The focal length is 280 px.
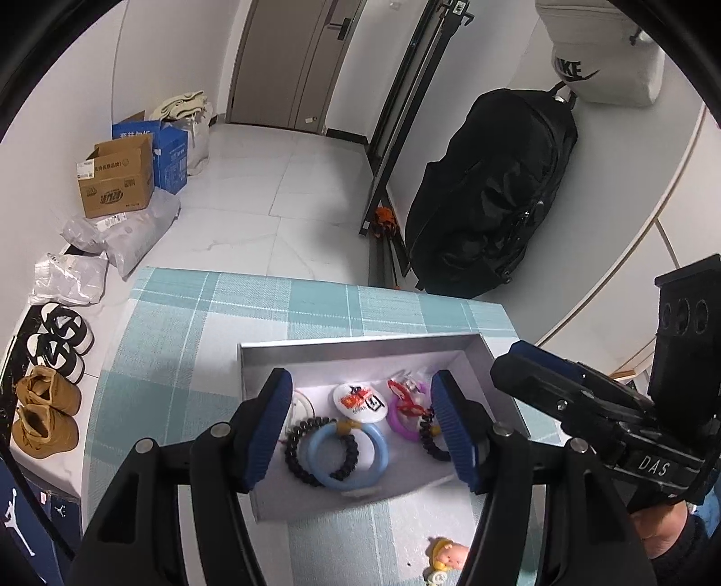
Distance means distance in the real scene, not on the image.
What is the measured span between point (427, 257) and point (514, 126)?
0.302 metres

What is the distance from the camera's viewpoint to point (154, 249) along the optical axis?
2.450 feet

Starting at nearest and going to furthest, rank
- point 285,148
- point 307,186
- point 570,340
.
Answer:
point 570,340 → point 307,186 → point 285,148

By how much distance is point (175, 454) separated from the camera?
0.205ft

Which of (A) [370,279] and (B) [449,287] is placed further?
(A) [370,279]

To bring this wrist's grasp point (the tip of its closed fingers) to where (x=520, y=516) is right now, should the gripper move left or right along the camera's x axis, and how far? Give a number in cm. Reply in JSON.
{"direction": "right", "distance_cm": 3.6}

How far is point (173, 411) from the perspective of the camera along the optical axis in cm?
15.5

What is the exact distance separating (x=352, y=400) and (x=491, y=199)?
36.8cm

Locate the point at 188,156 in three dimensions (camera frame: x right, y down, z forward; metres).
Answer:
(-0.799, -0.705, 0.973)

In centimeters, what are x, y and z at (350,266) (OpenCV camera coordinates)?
(-3.3, -14.7, 97.9)

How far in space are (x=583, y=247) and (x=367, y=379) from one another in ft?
1.325

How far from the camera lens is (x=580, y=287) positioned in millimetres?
340

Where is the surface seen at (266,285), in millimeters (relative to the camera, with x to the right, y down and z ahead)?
(-90, -22, 259)

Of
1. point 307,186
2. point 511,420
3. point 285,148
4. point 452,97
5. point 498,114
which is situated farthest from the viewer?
point 285,148

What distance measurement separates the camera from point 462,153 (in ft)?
1.406

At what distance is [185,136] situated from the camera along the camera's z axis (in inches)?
32.73

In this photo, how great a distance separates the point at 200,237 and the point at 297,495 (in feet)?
3.137

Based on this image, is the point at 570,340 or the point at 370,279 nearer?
the point at 570,340

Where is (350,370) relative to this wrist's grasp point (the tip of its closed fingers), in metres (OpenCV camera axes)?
(-0.007, 0.010, 0.066)

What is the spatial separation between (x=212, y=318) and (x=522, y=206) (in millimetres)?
437

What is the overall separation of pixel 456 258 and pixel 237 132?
1.995 m

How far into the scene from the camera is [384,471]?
6.83 inches

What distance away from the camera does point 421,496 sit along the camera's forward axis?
16.8cm

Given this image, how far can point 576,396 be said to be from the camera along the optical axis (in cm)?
8.8

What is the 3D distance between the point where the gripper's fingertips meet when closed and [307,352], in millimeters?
48

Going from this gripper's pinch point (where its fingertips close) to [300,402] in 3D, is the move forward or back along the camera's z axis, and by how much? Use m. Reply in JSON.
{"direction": "forward", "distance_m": 0.061}
